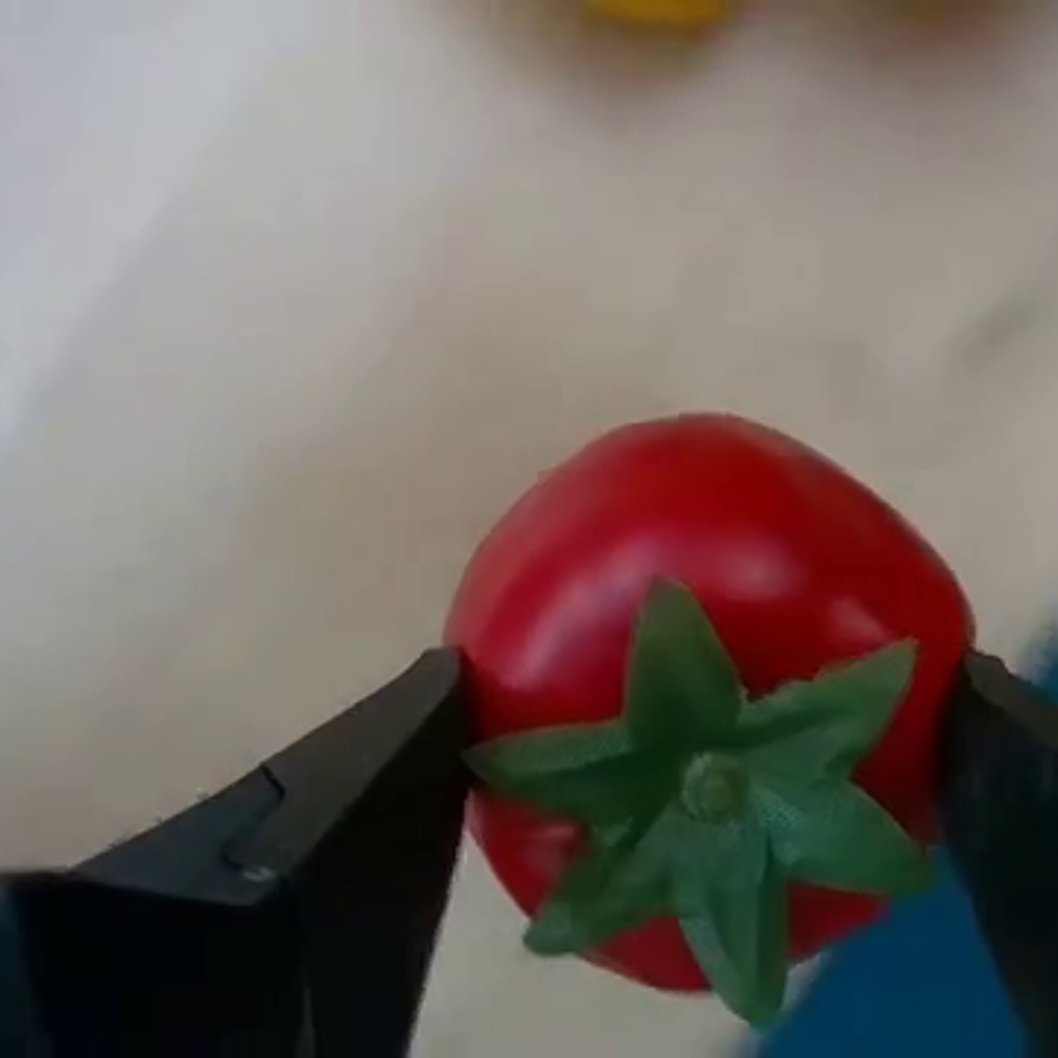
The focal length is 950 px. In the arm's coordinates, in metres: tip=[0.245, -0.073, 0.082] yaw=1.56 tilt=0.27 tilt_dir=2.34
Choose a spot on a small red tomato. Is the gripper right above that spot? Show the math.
Small red tomato: at (703, 662)
Where the gripper would land: (680, 704)
Error right in the picture ≈ -0.003 m
Error up in the picture ≈ 0.011 m
Picture right, in the arm's axes = (cos(yaw), sin(yaw)) = (cos(1.56), sin(1.56)) = (0.011, 1.000)
Picture up, in the arm's axes = (-sin(yaw), cos(yaw)) = (-1.000, 0.011)
Move = error right × picture right + error up × picture up = -0.003 × (0.011, 1.000) + 0.011 × (-1.000, 0.011) = (-0.011, -0.003) m
New position = tip + move = (0.245, -0.073) + (-0.011, -0.003) = (0.234, -0.076) m
Length of the move = √((-0.011)² + (-0.003)²) = 0.011 m
Lined up (within 0.02 m)? 0.011 < 0.02, so yes
